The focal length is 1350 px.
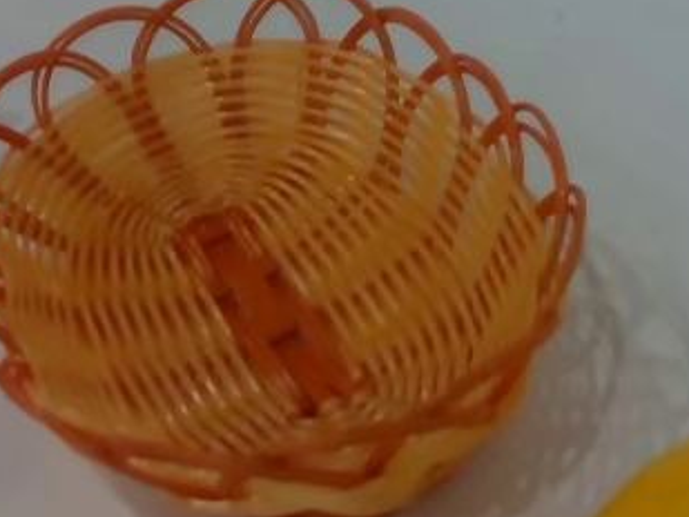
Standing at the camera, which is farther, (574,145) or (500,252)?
(574,145)

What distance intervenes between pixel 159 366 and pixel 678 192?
13.1 cm

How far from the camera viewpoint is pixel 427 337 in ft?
0.954

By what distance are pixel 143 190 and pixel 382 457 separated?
0.140 metres

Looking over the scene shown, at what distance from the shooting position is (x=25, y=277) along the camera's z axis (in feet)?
1.028

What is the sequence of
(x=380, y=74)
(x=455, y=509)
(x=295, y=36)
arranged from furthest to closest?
(x=295, y=36), (x=380, y=74), (x=455, y=509)

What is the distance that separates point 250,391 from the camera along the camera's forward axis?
290 millimetres

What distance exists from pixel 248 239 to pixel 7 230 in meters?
0.057

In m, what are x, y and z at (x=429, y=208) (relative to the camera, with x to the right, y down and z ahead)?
(0.020, -0.012, 0.311)

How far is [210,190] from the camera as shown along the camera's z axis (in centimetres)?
34.5

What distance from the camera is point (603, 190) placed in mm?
334

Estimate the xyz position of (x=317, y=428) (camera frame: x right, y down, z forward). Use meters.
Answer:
(-0.005, 0.035, 0.278)

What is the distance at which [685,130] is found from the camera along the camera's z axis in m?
0.347

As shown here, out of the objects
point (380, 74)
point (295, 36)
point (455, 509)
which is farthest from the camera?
point (295, 36)

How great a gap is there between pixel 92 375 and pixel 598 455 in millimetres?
110

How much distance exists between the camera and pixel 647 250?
312mm

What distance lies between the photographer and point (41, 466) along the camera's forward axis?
293 millimetres

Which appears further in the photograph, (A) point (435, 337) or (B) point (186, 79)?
(B) point (186, 79)

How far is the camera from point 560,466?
0.266 metres

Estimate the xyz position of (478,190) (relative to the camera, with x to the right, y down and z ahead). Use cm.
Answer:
(3.0, -1.5, 29.9)

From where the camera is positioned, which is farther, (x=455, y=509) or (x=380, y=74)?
(x=380, y=74)

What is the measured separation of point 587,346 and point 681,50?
124mm

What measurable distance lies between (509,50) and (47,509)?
19.4 cm
